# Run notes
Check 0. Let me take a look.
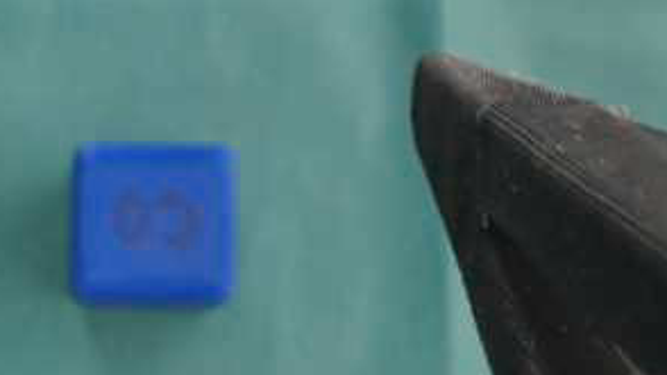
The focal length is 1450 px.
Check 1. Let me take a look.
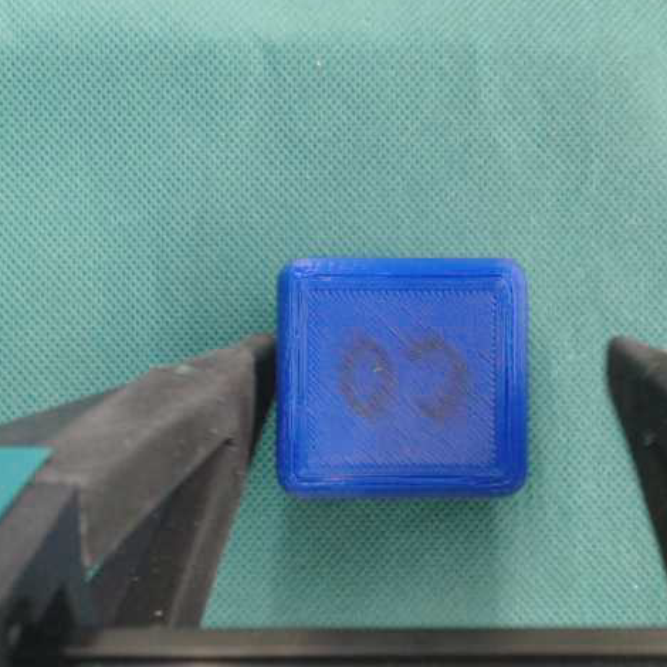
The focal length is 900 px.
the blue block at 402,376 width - 3.8 cm
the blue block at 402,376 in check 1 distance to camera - 14.0 cm
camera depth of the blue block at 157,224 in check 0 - 34.8 cm
